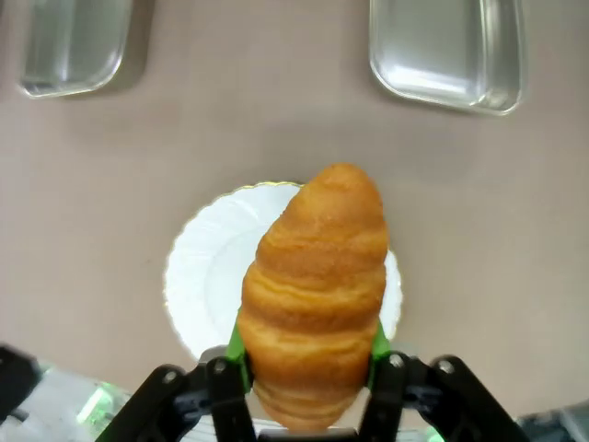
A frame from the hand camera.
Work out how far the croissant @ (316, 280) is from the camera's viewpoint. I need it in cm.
10.6 cm

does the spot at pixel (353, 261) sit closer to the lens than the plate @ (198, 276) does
yes

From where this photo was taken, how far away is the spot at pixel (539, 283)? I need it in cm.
24.7 cm

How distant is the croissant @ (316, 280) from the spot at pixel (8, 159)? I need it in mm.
387 mm

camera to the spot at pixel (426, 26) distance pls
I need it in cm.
20.2 cm

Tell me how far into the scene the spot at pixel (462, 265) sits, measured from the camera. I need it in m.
0.258 m

